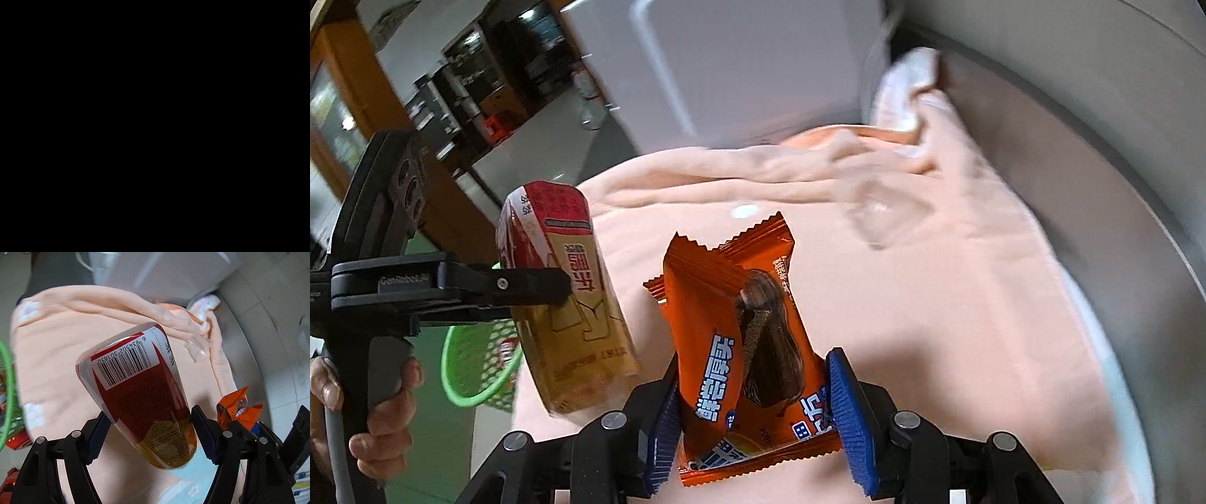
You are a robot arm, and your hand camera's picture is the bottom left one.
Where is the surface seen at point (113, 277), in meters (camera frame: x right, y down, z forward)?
(-0.070, -0.170, 0.176)

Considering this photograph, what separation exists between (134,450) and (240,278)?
0.513 metres

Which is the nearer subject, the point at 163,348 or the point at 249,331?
the point at 163,348

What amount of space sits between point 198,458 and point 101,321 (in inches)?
12.85

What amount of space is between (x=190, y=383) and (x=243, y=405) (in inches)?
5.22

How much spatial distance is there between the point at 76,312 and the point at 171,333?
0.203m

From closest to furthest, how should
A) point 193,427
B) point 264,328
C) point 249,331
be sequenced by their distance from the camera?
point 193,427, point 264,328, point 249,331

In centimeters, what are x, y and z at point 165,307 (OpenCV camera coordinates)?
(2.4, -15.4, 26.6)

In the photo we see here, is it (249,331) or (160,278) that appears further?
(249,331)

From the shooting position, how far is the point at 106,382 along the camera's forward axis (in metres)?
0.071

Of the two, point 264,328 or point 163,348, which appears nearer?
point 163,348

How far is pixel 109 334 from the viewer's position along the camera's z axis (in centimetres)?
21.2

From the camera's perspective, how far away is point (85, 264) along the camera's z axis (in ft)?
0.737

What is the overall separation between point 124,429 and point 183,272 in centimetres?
29.0

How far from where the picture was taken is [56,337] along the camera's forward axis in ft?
0.523

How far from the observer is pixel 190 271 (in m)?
0.210

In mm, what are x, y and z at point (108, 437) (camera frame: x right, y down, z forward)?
(-64, 83, 168)

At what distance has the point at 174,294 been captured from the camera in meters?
0.283

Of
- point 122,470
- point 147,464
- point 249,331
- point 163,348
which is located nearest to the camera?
point 163,348

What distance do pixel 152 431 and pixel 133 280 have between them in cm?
24.4

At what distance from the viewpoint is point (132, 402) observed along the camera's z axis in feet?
0.258

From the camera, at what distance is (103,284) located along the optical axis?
18.6 cm

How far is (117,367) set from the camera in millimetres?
69
